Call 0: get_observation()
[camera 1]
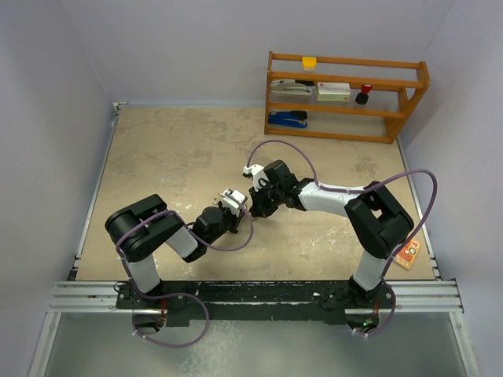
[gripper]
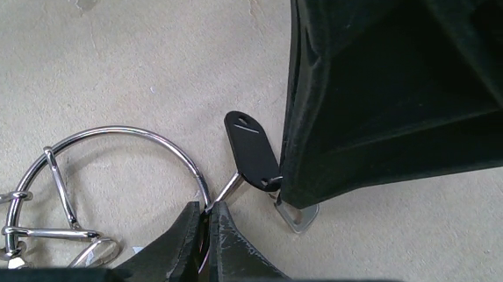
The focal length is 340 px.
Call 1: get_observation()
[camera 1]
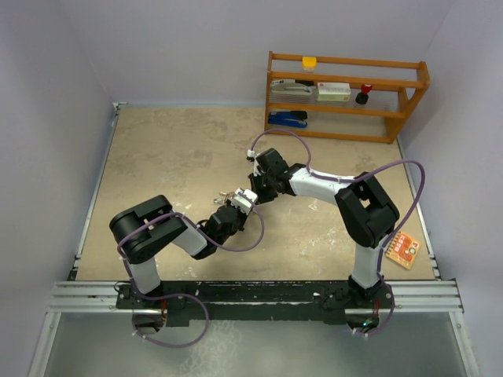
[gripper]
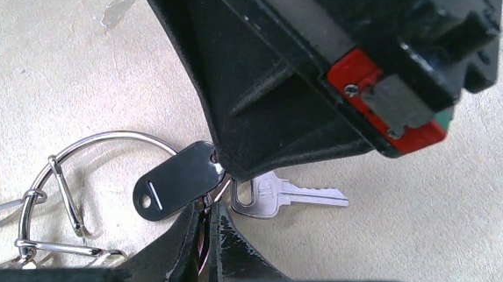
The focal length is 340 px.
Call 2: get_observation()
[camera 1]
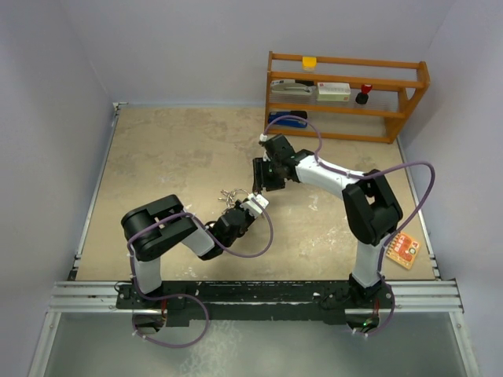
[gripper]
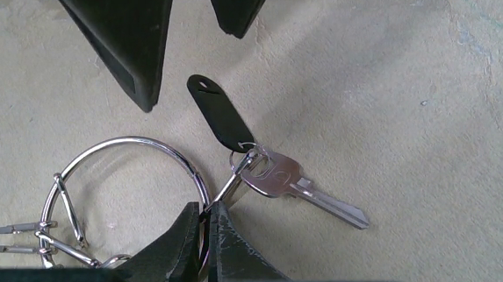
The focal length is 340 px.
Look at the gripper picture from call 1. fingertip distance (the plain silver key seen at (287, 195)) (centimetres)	3.5
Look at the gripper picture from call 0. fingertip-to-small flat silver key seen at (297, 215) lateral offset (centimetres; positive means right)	4.0
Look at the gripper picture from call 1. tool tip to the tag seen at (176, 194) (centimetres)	1.5
